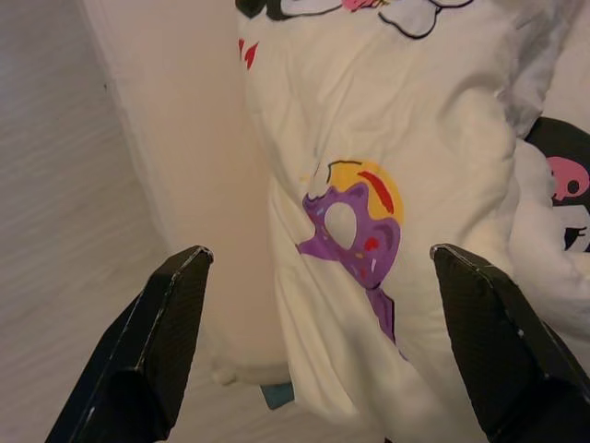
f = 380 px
### What's the camera depth reading for pixel (72, 395)? Tell me briefly.
Depth: 6.4cm.

### Find the depth of pixel (135, 408). Tell me briefly.
About 7.1cm from the camera.

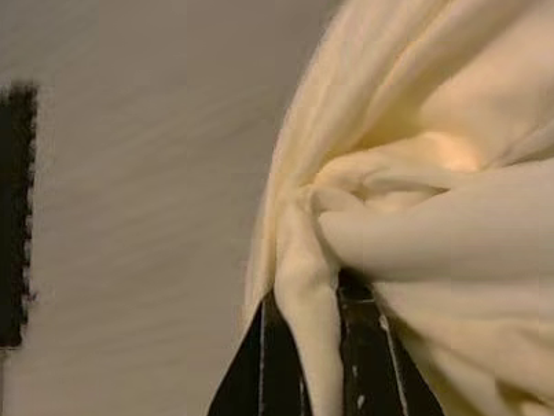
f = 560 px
### What's the camera depth reading for pixel (160, 371)? Tell me briefly.
Depth: 80.4cm.

### Find the depth of pixel (463, 378). Tell me briefly.
About 8.6cm from the camera.

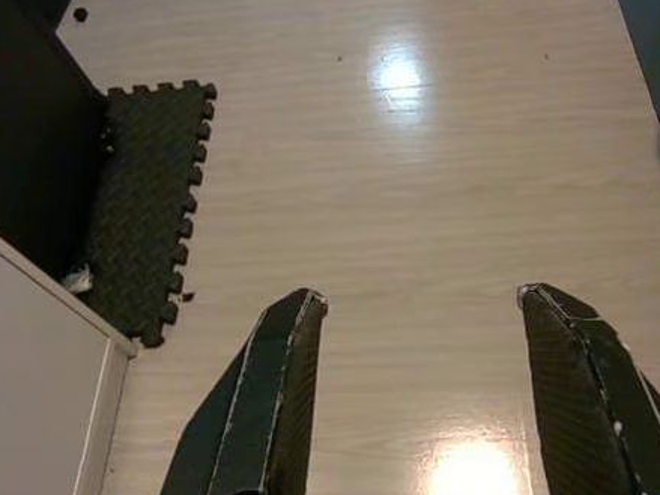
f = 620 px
### What's the camera depth reading for pixel (38, 273)? Tell me briefly.
Depth: 83.4cm.

### Find the depth of pixel (122, 235). Tell me briefly.
About 115.5cm from the camera.

